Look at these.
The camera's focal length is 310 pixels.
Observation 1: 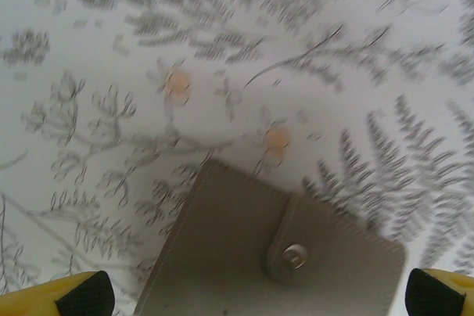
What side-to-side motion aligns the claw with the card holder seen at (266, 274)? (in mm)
4 millimetres right
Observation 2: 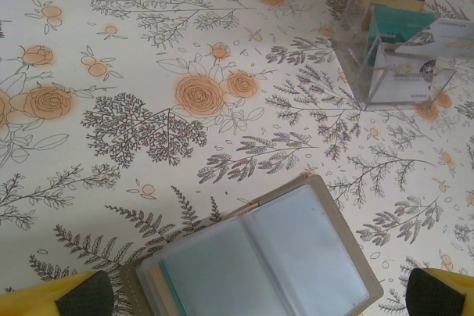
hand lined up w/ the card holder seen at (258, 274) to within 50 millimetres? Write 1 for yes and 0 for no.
0
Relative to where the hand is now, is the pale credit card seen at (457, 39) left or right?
right
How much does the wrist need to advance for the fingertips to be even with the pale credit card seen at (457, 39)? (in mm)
215 millimetres
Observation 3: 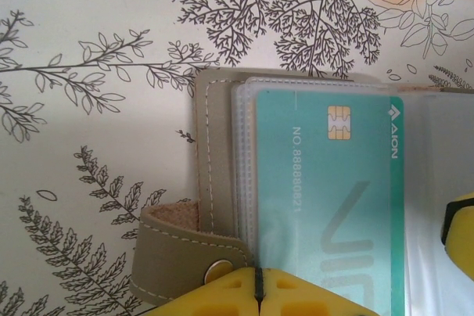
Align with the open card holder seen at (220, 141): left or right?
left
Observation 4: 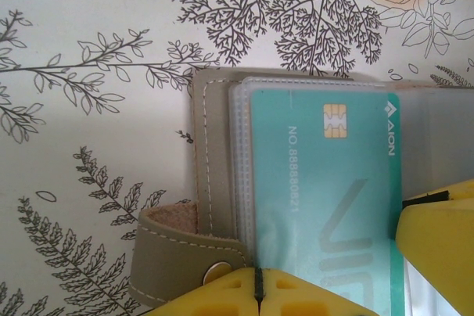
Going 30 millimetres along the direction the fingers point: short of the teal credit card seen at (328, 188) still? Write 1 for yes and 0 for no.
0
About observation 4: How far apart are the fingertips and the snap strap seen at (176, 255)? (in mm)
29 millimetres
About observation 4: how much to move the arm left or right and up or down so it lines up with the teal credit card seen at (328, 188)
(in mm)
23 millimetres right, 24 millimetres up
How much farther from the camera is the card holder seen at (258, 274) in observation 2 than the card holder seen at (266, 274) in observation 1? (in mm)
64 millimetres
